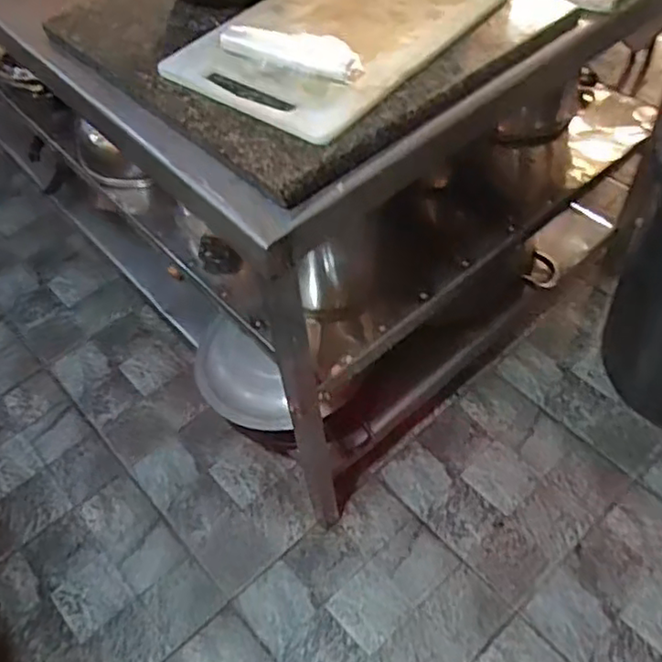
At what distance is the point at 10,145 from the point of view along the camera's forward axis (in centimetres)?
231.5

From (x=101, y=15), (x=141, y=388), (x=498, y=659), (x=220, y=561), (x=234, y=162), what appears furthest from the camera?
(x=141, y=388)

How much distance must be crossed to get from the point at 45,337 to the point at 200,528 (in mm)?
722

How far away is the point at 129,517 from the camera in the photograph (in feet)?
4.776

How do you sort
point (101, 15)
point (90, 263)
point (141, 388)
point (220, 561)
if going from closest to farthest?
point (101, 15), point (220, 561), point (141, 388), point (90, 263)

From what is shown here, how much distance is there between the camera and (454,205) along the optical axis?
1449mm

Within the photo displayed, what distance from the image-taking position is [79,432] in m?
1.577

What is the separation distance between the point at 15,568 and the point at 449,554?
0.910 meters

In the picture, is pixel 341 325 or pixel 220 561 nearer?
pixel 341 325

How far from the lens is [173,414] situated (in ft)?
5.311

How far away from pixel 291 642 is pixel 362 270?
2.365 feet

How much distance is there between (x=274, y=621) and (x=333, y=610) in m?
0.115

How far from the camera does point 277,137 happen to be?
82.4 centimetres

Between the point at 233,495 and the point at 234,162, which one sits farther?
the point at 233,495

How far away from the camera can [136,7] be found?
1.098m

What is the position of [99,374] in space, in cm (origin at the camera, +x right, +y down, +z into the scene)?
(-58.0, 10.9, 166.1)

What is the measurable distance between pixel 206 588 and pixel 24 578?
1.289 feet

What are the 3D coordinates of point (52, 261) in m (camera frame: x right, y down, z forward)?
(-0.838, -0.210, 1.998)

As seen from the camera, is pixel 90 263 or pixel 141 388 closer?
pixel 141 388

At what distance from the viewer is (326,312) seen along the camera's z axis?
3.951ft

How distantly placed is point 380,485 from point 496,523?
0.255 m

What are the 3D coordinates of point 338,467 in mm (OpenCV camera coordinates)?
(16, 276, 1339)

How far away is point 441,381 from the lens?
1.503 m
